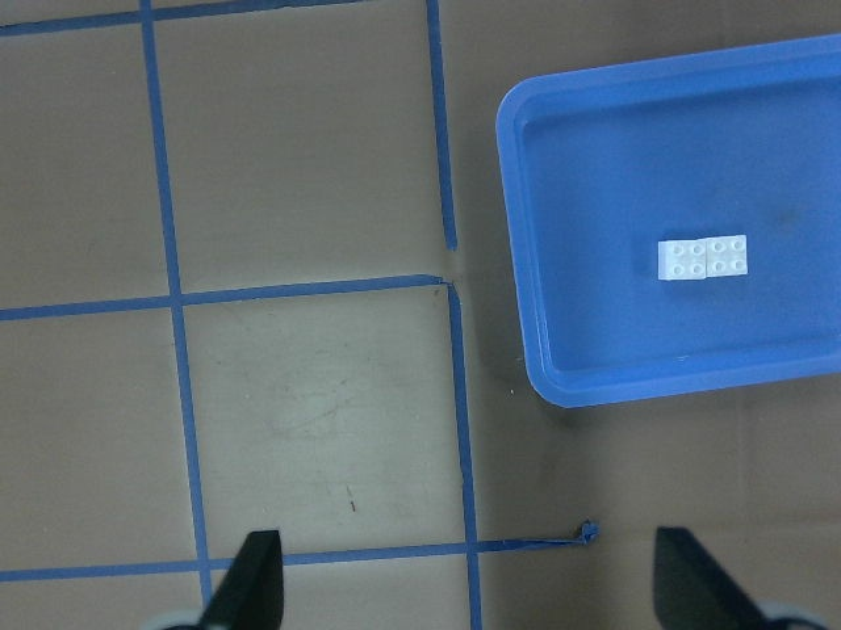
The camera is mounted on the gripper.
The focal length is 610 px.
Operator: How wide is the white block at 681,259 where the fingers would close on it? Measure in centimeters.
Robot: 3.6 cm
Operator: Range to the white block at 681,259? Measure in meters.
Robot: 0.499 m
